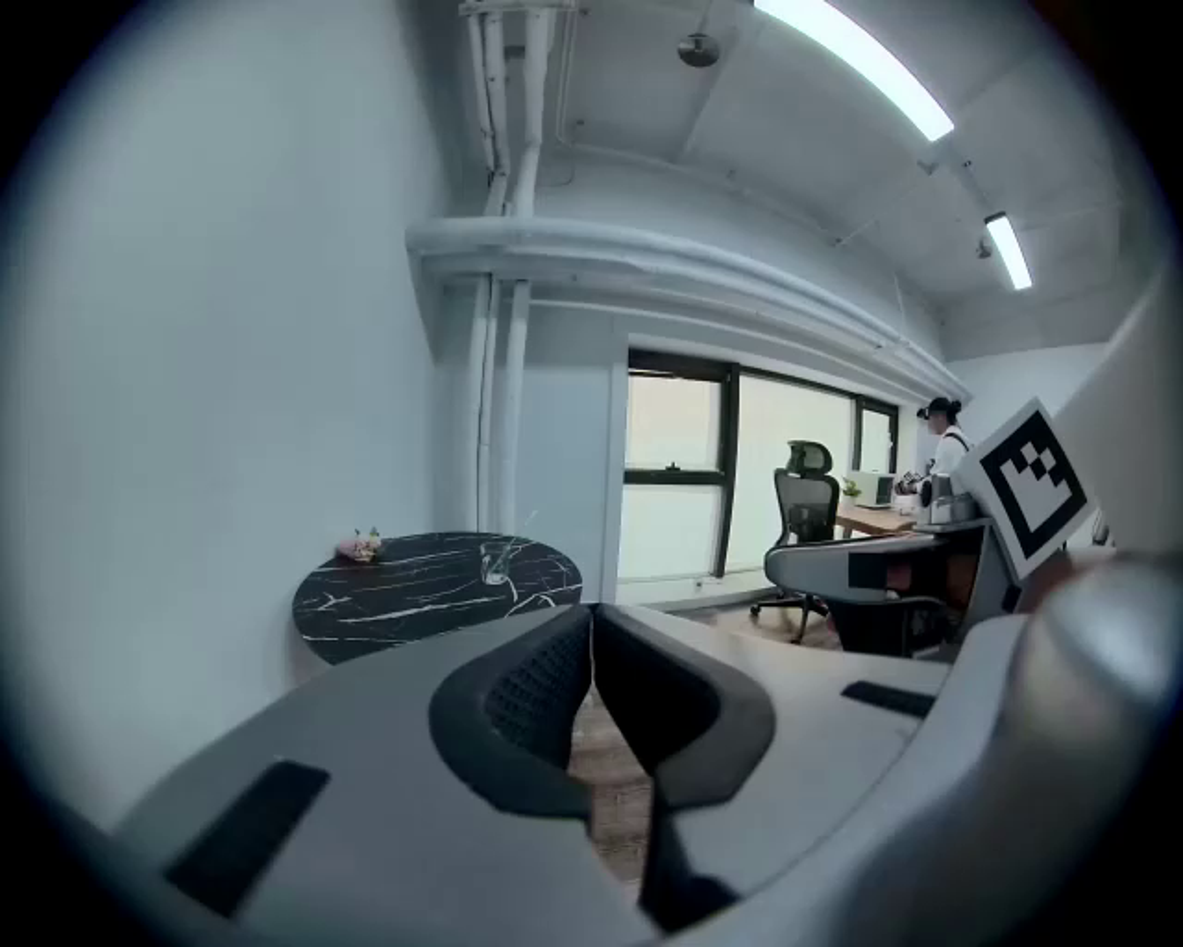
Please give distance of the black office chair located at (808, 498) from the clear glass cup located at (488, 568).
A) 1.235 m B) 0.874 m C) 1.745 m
C) 1.745 m
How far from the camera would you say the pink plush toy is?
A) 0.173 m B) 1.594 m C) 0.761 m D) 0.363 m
C) 0.761 m
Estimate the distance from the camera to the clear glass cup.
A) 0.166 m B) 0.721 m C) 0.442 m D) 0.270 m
B) 0.721 m
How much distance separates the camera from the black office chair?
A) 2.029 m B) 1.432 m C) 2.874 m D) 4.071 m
B) 1.432 m
